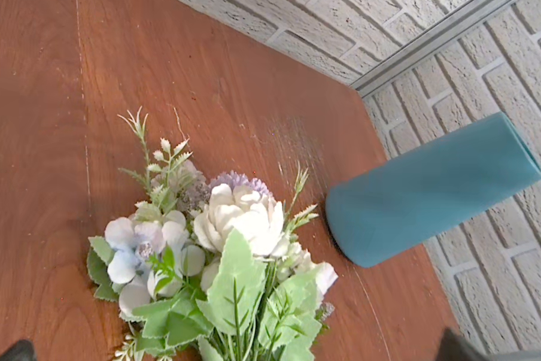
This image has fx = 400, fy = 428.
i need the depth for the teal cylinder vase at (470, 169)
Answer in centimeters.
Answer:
39.8cm.
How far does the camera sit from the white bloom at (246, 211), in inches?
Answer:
9.2in.
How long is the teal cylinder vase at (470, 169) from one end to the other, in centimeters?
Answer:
21.4cm.
